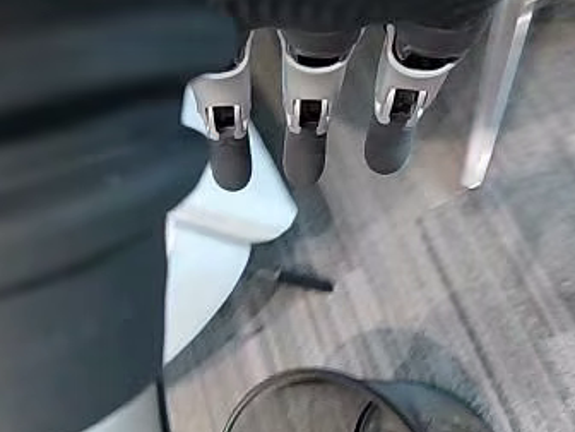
Give me the range from the camera to the spot at (416,88).
Answer: 0.135 m.
Does the spot at (216,338) or the spot at (471,323) sit farther from the camera?
Answer: The spot at (216,338).
Work out how far the spot at (471,323) is from the spot at (541,304).
Answer: 0.078 m.
How much distance separates the camera from the spot at (541,304)?
Answer: 0.572 m.
How far does the camera sit from the spot at (438,295)?
Answer: 0.636 m.
How far is the spot at (195,244) away from the spot at (416,88)?
Answer: 0.415 m.
i need the depth for the spot at (557,307)
Answer: 0.563 m.
From where this photo was taken, how far away is the spot at (195,244)?
Answer: 0.525 m.
